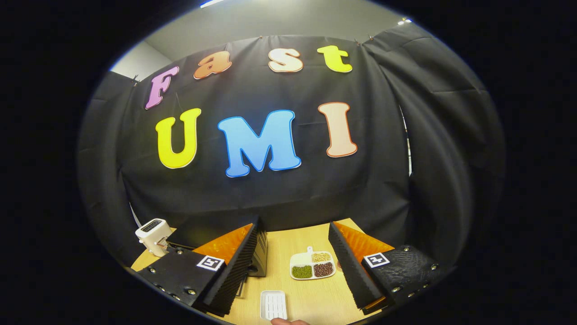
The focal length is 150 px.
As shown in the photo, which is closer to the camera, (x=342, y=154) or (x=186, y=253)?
(x=186, y=253)

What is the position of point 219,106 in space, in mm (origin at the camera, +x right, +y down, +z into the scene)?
(-331, -318, 576)

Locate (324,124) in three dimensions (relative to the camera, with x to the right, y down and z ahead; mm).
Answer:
(163, -213, 633)

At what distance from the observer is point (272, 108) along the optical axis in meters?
0.60

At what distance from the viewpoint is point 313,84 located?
60.6 centimetres

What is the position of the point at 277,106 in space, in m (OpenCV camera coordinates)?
(-0.055, -0.301, 0.606)

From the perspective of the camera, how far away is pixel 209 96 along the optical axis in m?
0.56

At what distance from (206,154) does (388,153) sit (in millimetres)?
916

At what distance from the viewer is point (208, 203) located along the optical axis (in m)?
0.63

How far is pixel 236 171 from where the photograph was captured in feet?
2.05

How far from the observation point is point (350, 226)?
2.039 ft

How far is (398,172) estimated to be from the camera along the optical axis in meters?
0.63

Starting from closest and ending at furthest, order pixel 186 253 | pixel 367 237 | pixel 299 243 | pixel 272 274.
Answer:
pixel 186 253 → pixel 367 237 → pixel 272 274 → pixel 299 243

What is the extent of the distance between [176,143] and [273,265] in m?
0.77

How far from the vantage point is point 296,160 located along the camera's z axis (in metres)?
0.64

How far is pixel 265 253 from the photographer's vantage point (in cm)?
45.3

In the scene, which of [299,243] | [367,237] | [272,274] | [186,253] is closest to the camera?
[186,253]

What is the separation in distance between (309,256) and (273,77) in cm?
89.7

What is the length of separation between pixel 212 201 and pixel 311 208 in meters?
0.49

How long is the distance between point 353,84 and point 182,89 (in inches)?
37.44

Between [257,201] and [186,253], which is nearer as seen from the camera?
[186,253]

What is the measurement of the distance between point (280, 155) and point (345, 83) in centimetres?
56.5

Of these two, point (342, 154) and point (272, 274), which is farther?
point (342, 154)
